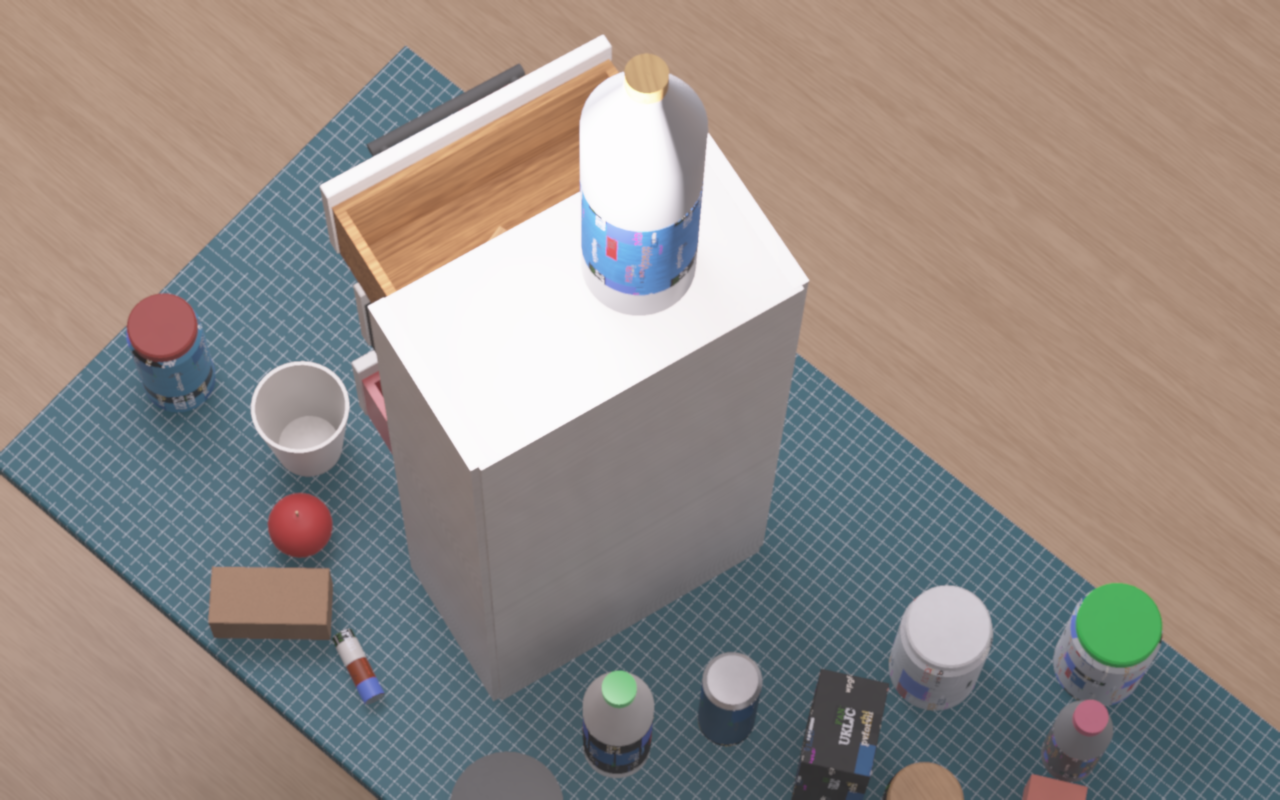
- pixel x=252, y=699 vs the box located at x=271, y=603 closest: the box located at x=271, y=603
- camera depth of pixel x=356, y=348: 3.0 meters
- distance from camera to pixel x=192, y=652: 3.5 meters
